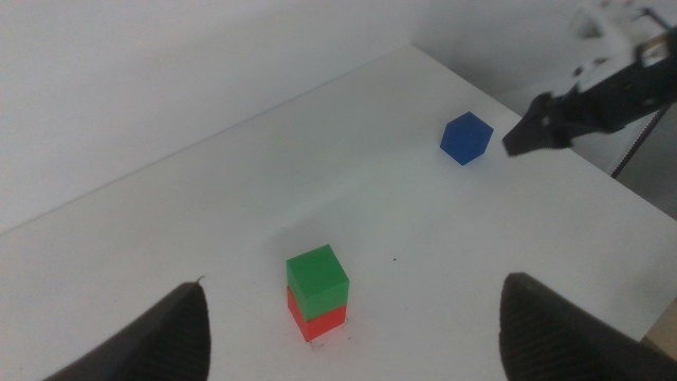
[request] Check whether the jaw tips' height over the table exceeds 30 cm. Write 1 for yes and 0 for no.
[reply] 1.
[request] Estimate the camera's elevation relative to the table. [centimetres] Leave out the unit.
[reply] 54.1
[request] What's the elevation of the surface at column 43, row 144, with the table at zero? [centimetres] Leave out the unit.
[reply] 10.9
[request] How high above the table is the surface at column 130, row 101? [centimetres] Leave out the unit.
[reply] 11.7
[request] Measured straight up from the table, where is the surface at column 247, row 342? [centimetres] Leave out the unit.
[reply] 0.0
